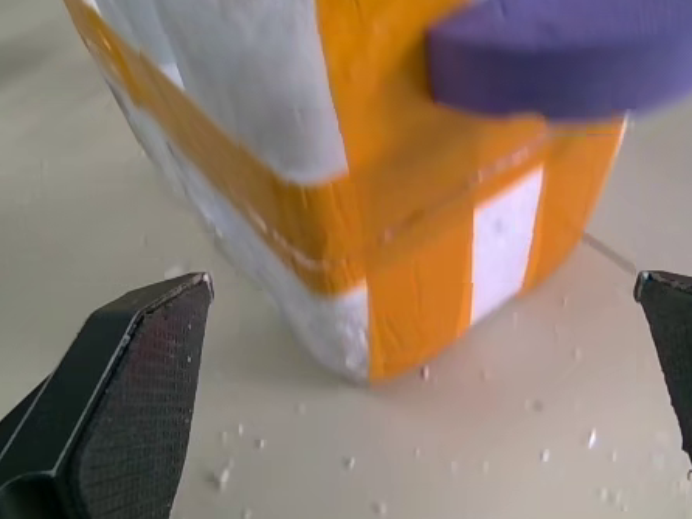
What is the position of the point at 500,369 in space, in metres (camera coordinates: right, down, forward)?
(0.070, 0.050, 0.280)

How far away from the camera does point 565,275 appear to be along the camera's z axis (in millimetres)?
311

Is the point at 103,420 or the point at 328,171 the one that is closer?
the point at 103,420

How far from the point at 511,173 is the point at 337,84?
0.10 meters

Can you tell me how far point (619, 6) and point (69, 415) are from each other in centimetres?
14.6

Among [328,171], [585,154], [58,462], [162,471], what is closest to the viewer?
[58,462]

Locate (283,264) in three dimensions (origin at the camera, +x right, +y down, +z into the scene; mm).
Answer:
(-23, 2, 224)

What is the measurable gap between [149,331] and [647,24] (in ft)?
0.42

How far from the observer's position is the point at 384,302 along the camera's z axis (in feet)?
0.74

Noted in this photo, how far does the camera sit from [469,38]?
0.14 metres

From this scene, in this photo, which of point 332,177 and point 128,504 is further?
point 332,177

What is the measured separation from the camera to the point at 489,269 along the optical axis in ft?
0.85

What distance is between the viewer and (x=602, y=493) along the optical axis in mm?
236

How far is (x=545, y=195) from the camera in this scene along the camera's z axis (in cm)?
24.8

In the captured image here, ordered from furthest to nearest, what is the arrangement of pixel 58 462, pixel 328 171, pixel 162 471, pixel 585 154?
pixel 585 154
pixel 328 171
pixel 162 471
pixel 58 462

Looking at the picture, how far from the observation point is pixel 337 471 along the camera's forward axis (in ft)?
0.83

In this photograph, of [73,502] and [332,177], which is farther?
[332,177]

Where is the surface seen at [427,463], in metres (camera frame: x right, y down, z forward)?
(0.034, 0.084, 0.253)

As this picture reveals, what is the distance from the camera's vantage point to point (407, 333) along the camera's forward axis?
0.25 m

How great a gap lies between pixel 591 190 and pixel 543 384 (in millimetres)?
89

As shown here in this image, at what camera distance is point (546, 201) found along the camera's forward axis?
0.25m

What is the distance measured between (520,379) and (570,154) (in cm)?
10.2
